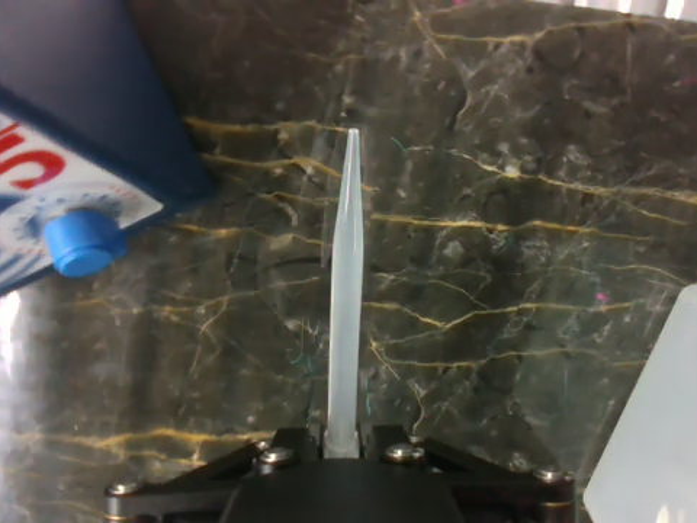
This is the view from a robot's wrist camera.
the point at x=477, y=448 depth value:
31.8 cm
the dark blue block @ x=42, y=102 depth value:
17.5 cm
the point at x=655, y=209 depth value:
29.3 cm
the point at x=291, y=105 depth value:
28.5 cm
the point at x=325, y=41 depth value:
28.0 cm
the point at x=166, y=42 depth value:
28.0 cm
